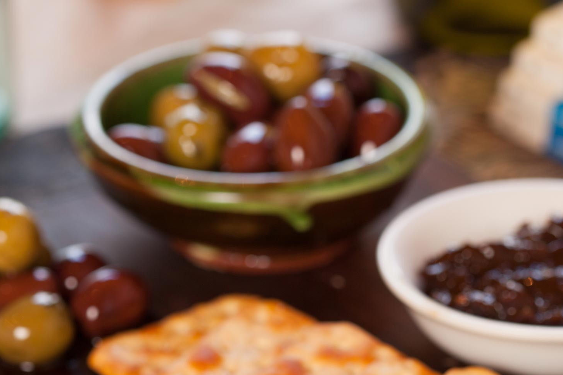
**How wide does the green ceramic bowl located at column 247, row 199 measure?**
Around 0.102 m, I'd say.

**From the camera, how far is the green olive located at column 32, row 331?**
The depth is 0.628 m.

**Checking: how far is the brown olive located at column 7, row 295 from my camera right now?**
The camera is 0.641 m from the brown olive located at column 7, row 295.

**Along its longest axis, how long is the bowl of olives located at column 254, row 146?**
0.111 m.

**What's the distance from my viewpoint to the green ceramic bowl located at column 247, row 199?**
The depth is 0.637 m.

